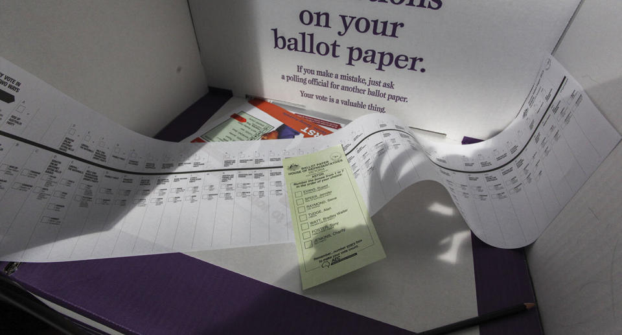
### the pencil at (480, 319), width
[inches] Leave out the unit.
0.3

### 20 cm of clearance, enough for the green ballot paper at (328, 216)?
Yes

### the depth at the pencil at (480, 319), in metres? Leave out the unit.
0.415

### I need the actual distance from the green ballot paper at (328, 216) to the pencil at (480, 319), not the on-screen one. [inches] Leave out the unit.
8.7

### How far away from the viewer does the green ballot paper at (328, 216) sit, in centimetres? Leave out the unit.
50.3

